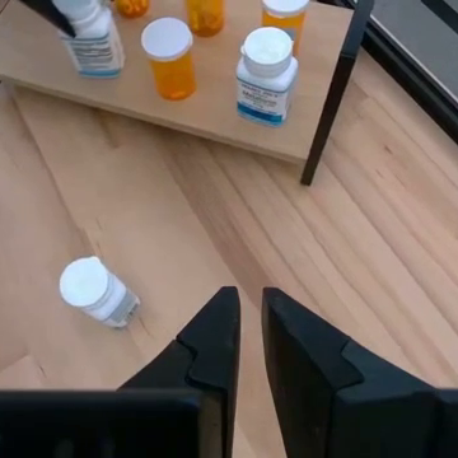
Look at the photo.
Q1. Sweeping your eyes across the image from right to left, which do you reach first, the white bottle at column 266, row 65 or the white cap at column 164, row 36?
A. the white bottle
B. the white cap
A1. A.

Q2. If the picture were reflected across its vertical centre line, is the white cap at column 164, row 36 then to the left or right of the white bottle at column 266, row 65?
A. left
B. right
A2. B.

